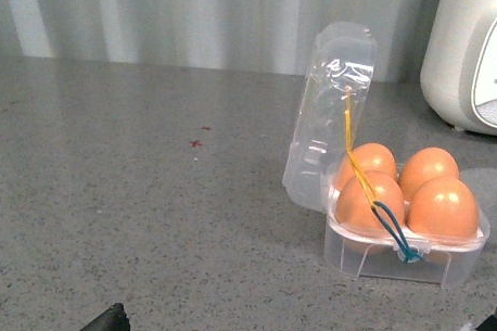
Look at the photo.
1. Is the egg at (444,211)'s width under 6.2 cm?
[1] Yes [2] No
1
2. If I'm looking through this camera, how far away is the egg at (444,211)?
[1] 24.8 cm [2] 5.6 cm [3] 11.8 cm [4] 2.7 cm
1
